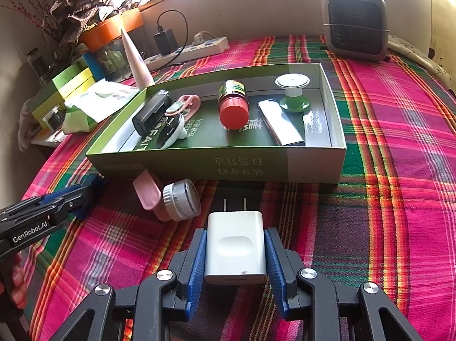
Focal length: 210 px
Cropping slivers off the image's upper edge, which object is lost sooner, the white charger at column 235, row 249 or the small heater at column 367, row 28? the small heater
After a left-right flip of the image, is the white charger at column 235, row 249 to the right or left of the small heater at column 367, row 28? right
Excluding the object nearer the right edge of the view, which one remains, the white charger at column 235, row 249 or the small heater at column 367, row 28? the white charger
